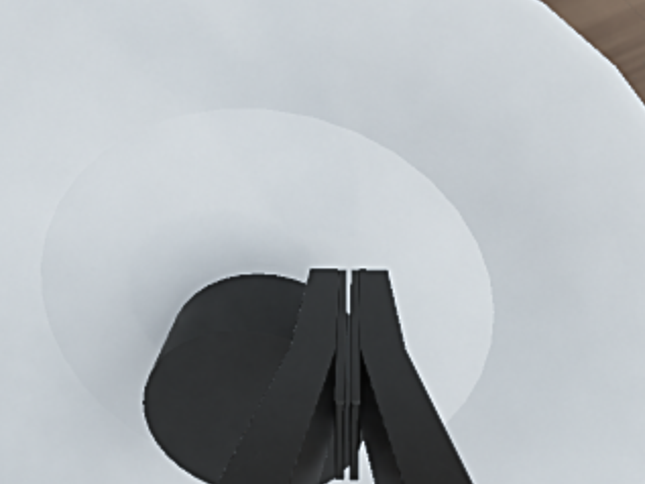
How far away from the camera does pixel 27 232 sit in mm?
165

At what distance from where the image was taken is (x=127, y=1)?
0.12 m

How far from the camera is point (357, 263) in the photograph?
16.2cm

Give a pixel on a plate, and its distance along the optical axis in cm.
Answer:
[261, 151], 14.7 cm

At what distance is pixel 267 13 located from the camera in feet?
0.39

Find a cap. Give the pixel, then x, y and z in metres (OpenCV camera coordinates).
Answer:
(224, 371), at (-0.024, 0.029, 0.156)

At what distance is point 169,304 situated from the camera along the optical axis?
17.6 centimetres
